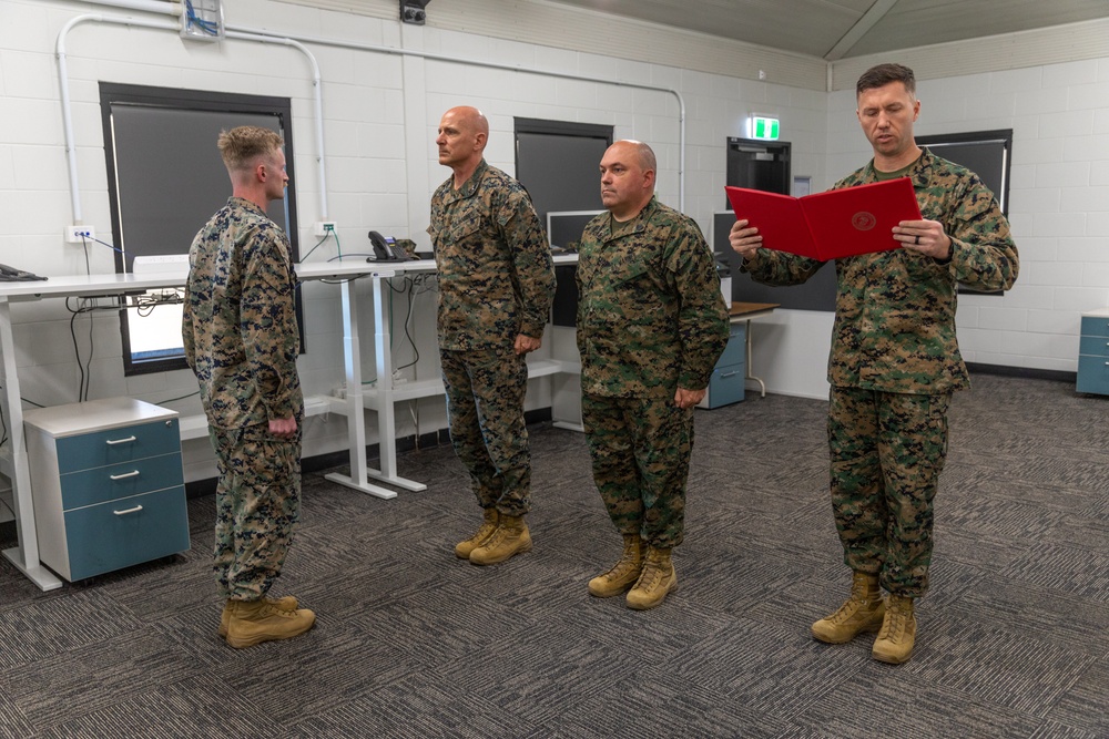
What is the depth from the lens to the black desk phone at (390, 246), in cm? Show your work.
Opposite edges: (370, 258), (412, 258)
Actual span across the line of sight ≈ 20.3 cm
Span in the image = 412 − 370 = 42 px
Focal length ≈ 890 px
Distance = focal length × actual span / span in the image = 890 × 20.3 / 42 = 430.2 cm
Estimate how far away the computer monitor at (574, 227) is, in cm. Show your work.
Opposite edges: (548, 212), (603, 212)
Actual span across the line of sight ≈ 32.8 cm
Span in the image = 603 − 548 = 55 px
Distance = focal length × actual span / span in the image = 890 × 32.8 / 55 = 530.8 cm
